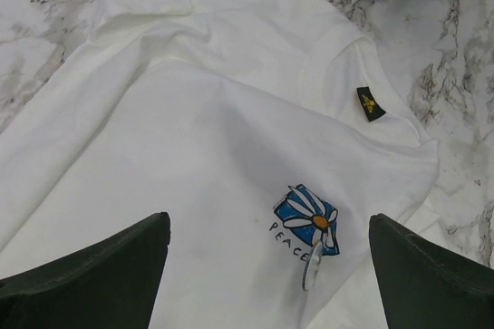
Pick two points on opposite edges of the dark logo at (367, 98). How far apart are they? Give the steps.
Real span ≈ 4.0 cm
Edge pixels: (362, 87), (377, 118)
Apparent span = √((377 − 362)² + (118 − 87)²) = 34 px
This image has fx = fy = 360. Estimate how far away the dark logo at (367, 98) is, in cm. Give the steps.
Depth = focal length × real span / apparent span = 360 × 4.0 / 34 = 42.4 cm
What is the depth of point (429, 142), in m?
0.38
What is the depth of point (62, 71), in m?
0.34
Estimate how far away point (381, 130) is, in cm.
38.7
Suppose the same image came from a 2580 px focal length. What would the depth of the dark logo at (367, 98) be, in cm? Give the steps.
Depth = focal length × real span / apparent span = 2580 × 4.0 / 34 = 303.5 cm
